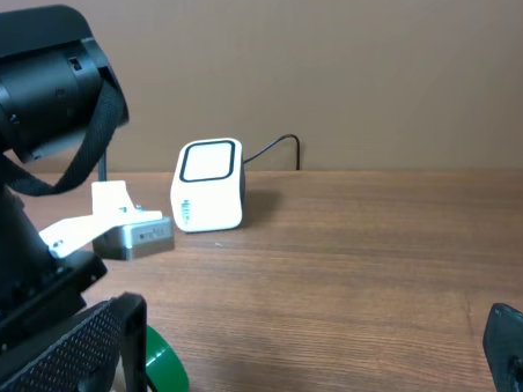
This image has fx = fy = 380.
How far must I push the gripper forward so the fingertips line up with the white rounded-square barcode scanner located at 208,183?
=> 0.367 meters from the fingertips.
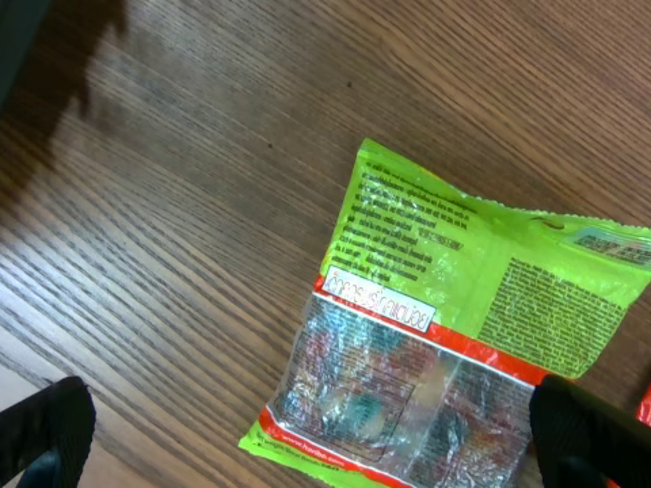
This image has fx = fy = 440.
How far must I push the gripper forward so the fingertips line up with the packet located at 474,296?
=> 0.090 meters from the fingertips.
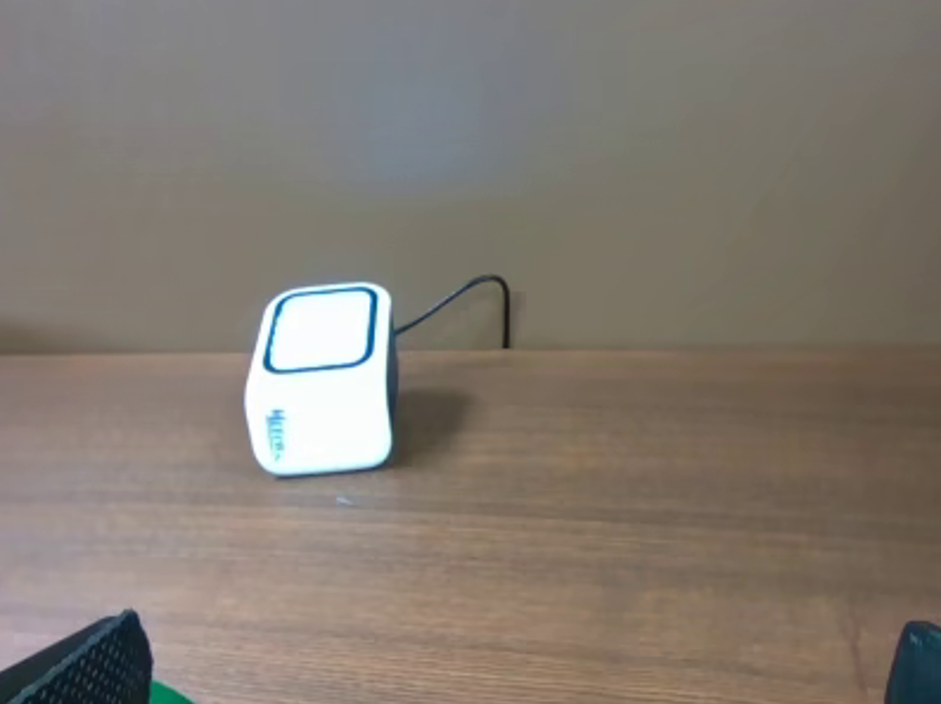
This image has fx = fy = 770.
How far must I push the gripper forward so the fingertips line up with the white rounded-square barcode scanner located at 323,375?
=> 0.367 meters from the fingertips.
